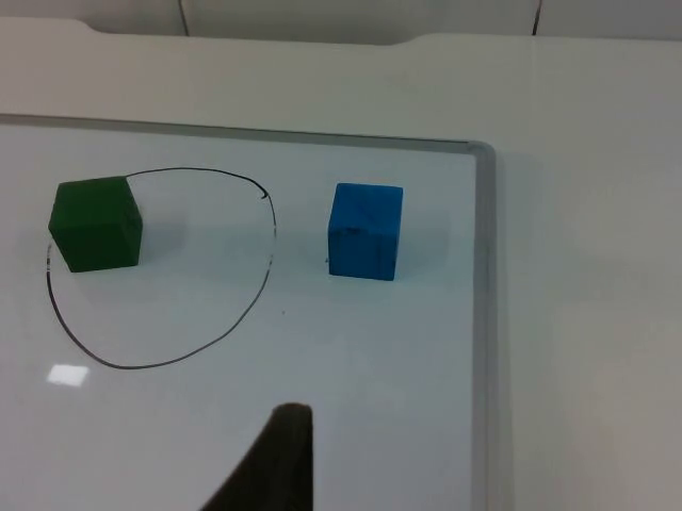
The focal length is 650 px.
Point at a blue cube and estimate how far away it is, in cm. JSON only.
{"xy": [364, 230], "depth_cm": 44.2}
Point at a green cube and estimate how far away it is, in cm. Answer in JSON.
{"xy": [96, 224], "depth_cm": 45.7}
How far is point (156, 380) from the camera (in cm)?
42.9
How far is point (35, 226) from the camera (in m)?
0.53
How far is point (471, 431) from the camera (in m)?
0.40
